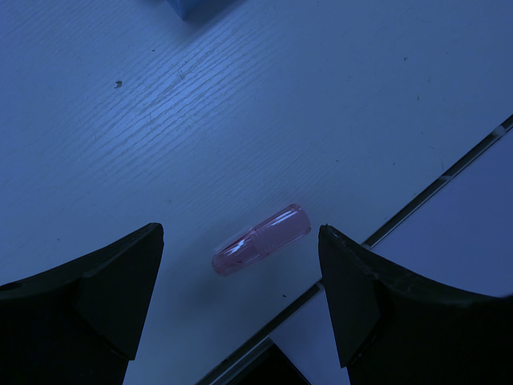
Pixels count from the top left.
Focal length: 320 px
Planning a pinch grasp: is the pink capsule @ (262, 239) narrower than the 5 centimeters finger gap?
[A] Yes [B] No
[A]

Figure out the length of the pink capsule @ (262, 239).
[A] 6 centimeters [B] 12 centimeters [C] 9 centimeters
[C]

